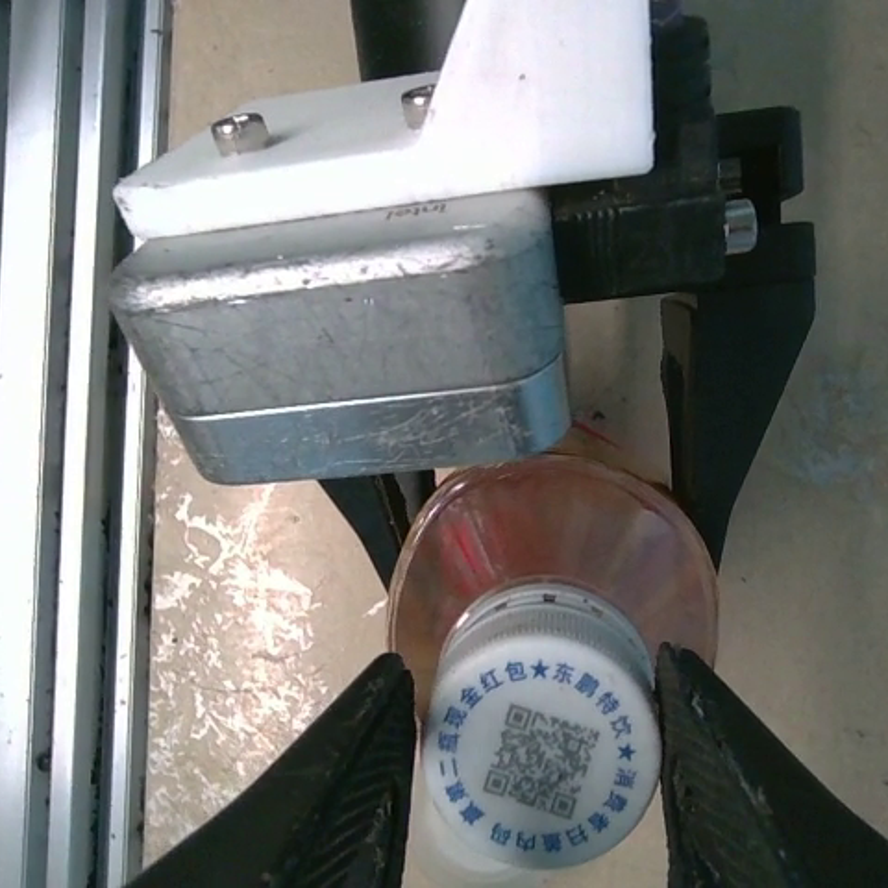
Question: If the white ribbed cap at pixel (x=542, y=750) should be pushed toward the metal rail at pixel (x=41, y=444), do the fingers go on its right or left side in the camera image?
Answer: right

Question: If you widened the canvas to add room next to the white ribbed cap at pixel (x=542, y=750) on the side away from the metal rail at pixel (x=41, y=444), which edge would you extend, left or right?
Answer: right

Question: If the white ribbed cap at pixel (x=542, y=750) is ranked as less distant from the camera than the metal rail at pixel (x=41, y=444), is that ranking correct or wrong?
Answer: correct

Question: Reading the photo as a north-up map, which of the white ribbed cap at pixel (x=542, y=750) or the metal rail at pixel (x=41, y=444) would you reach first when walking in from its southern edge?
Answer: the white ribbed cap

Question: Is `depth(the white ribbed cap at pixel (x=542, y=750)) - depth(the metal rail at pixel (x=41, y=444))` negative or positive?
Answer: negative

